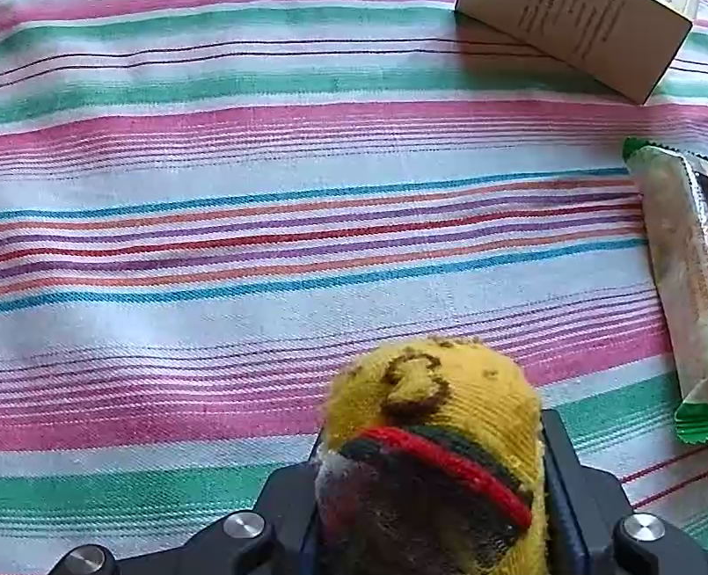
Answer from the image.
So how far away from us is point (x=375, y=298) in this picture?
Close to 145 mm.
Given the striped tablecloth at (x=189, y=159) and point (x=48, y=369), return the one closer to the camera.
Point (x=48, y=369) is closer to the camera.
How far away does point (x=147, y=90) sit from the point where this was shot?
Depth: 176 mm.
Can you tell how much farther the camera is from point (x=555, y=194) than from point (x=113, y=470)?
Approximately 55 mm.
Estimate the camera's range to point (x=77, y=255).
142 mm, roughly.
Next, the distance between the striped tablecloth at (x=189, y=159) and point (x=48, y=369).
Just about 77 mm.
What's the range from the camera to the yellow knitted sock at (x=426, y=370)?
About 85 mm from the camera.
